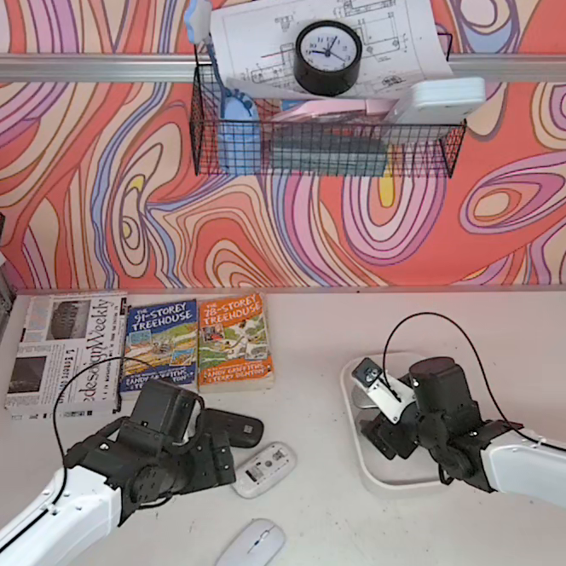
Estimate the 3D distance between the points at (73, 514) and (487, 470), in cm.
42.7
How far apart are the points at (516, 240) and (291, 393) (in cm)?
52.5
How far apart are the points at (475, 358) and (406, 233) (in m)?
0.47
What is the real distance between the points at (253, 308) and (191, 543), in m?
0.44
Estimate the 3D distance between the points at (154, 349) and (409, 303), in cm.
49.4
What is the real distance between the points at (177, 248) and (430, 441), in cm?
63.7
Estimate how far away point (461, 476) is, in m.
0.70
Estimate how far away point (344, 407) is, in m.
0.98
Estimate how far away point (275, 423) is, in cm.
103.0
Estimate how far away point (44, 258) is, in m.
1.20
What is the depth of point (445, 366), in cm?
75.3
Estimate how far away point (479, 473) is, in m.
0.69
